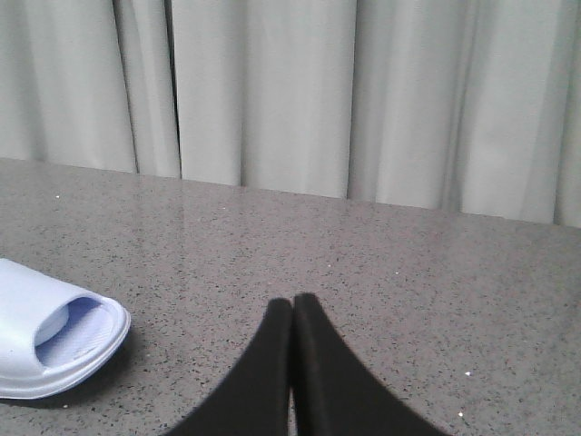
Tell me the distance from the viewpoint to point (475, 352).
38.1 cm
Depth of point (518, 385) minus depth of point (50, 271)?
-11.0 cm
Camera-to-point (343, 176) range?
67.3 cm
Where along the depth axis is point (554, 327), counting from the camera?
42.0 cm
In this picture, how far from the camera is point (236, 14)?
63.2 cm
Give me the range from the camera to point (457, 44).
58.5 cm
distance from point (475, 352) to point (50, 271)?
41.5 cm
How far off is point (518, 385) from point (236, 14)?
56.2 cm
